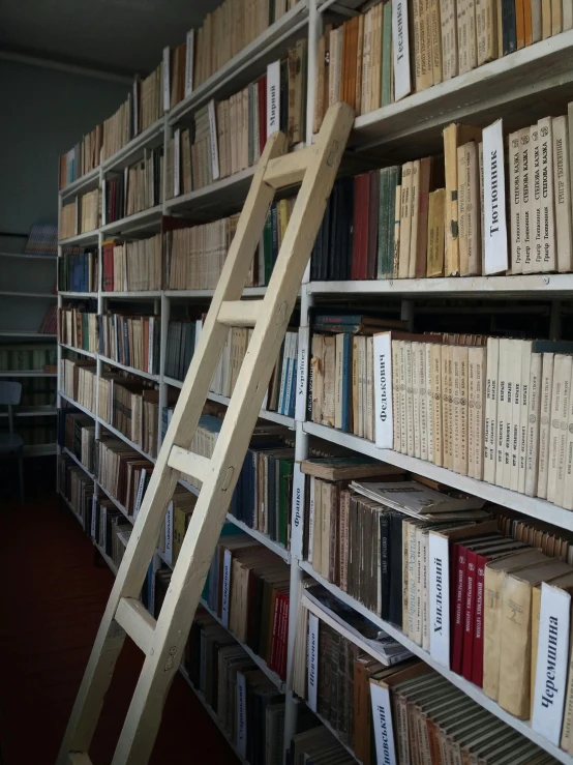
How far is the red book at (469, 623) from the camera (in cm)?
106.1
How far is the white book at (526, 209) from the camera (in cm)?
96.0
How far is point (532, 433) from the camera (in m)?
0.950
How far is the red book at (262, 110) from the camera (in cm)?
172.9
